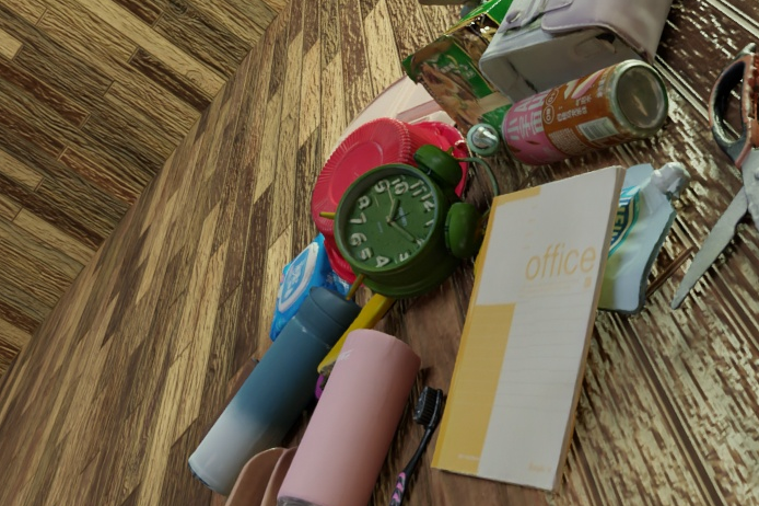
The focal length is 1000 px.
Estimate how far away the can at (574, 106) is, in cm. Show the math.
Edges: (502, 138), (666, 89)
Physical size parallel to the image plane ≈ 13.3 cm
Size in pixels = √((666 − 502)² + (138 − 89)²) = 171 px
Distance = focal length × physical size ÷ size in pixels = 1000 × 13.3 ÷ 171 = 77.8 cm
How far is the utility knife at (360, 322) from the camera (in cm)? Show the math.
Edges: (385, 296), (322, 375)
Physical size parallel to the image plane ≈ 9.0 cm
Size in pixels = √((385 − 322)² + (375 − 296)²) = 101 px
Distance = focal length × physical size ÷ size in pixels = 1000 × 9.0 ÷ 101 = 89.1 cm
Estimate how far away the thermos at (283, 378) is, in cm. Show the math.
Edges: (346, 297), (209, 487)
Physical size parallel to the image plane ≈ 22.5 cm
Size in pixels = √((346 − 209)² + (487 − 297)²) = 234 px
Distance = focal length × physical size ÷ size in pixels = 1000 × 22.5 ÷ 234 = 96.2 cm
